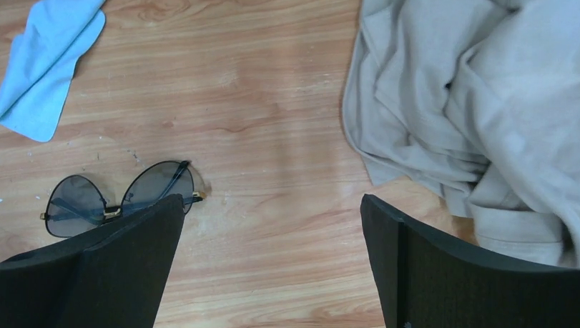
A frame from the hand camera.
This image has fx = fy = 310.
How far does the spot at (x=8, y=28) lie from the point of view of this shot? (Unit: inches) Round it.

The camera is 10 inches from the spot at (x=8, y=28).

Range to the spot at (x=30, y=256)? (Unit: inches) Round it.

That's 3 inches.

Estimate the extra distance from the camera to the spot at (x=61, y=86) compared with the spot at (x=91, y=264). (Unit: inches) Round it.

Approximately 7 inches.

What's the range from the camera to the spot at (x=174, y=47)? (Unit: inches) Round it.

The depth is 10 inches.

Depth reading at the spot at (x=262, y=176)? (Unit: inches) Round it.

11 inches, roughly.

